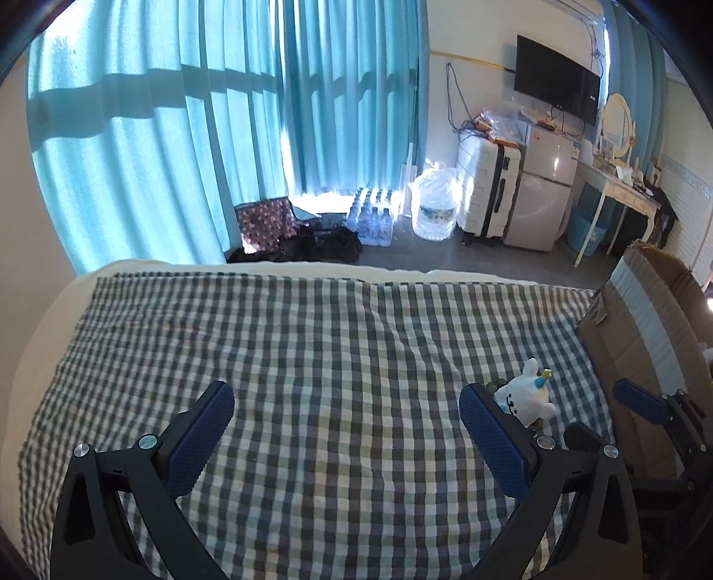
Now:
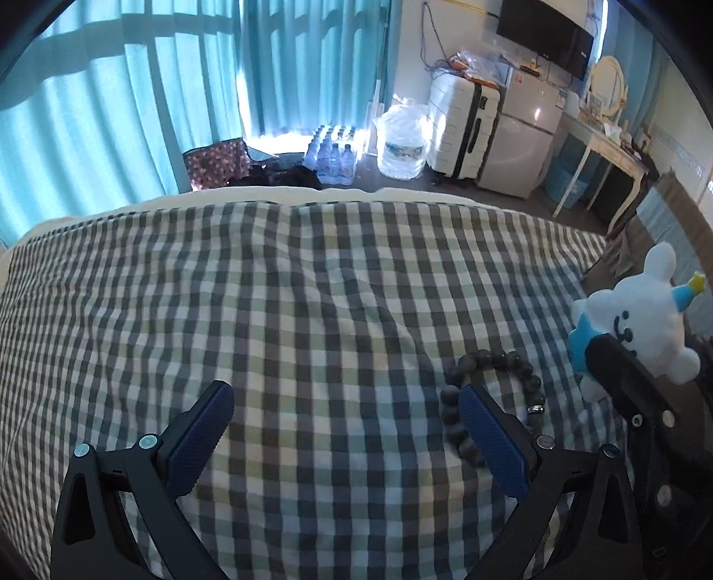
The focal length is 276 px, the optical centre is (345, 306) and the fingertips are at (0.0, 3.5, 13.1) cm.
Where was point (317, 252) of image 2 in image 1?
[397, 318]
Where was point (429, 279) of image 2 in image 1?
[468, 336]
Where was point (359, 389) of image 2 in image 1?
[429, 402]
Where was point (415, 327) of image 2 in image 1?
[460, 365]
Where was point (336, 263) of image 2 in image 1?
[410, 326]
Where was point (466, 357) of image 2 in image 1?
[491, 383]
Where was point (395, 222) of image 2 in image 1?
[447, 298]
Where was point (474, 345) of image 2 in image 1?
[496, 376]
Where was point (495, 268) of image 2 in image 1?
[511, 326]
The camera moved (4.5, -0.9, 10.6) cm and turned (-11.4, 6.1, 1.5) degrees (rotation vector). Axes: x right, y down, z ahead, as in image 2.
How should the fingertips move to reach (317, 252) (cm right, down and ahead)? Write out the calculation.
Match in image 1: (397, 318)
Lens distortion: small
With the camera's turn undone = (397, 318) rotated by (11.4, -6.1, -1.5) degrees = (367, 262)
Disparity in x = 367 − 317 = 50 px
Pixels from centre = 367 − 345 = 22 px
Depth = (focal length × move right − pixels from centre × move ahead) / disparity = (276 × 4.5 − 22 × 10.6) / 50 = (1242 − 233.2) / 50 = 1008.8 / 50 = 20.2 cm
Right of the camera = (x − centre x) × depth / focal length = (317 − 345) × 20.2 / 276 = -2.0 cm
Down from the camera = (y − centre y) × depth / focal length = (252 − 306) × 20.2 / 276 = -4.0 cm
From the fingertips = (right, down, depth) − fingertips = (-2.0, -4.0, 20.2) − (0.0, 3.5, 13.1) = (-2.0, -7.5, 7.1) cm
Between the fingers? no
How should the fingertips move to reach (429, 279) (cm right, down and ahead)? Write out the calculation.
Match in image 1: (468, 336)
Lens distortion: small
With the camera's turn undone = (468, 336) rotated by (11.4, -6.1, -1.5) degrees = (434, 278)
Disparity in x = 434 − 429 = 5 px, too small to triangulate
Estimated depth ≈ 18.4 cm
Right of the camera ≈ 5.8 cm
Down from the camera ≈ -1.8 cm
From the fingertips = (right, down, depth) − fingertips = (5.8, -1.8, 18.4) − (0.0, 3.5, 13.1) = (5.8, -5.3, 5.3) cm
Between the fingers? no
